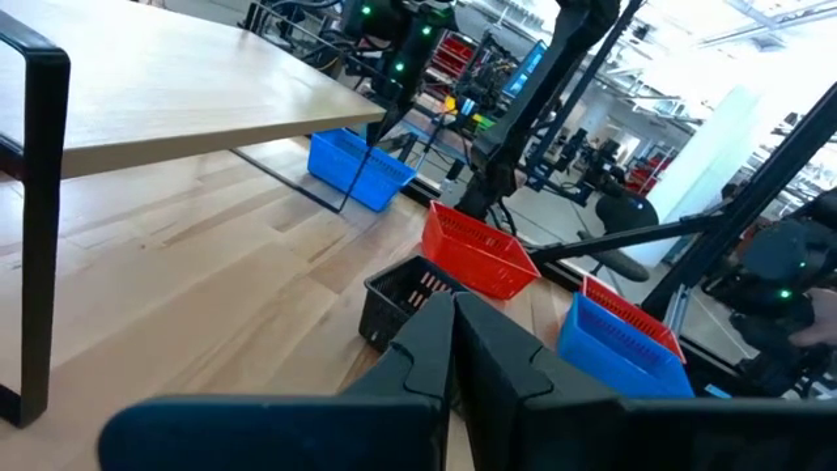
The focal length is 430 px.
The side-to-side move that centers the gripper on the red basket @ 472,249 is five centimetres to the right.
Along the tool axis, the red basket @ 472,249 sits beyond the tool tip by forty-one centimetres.
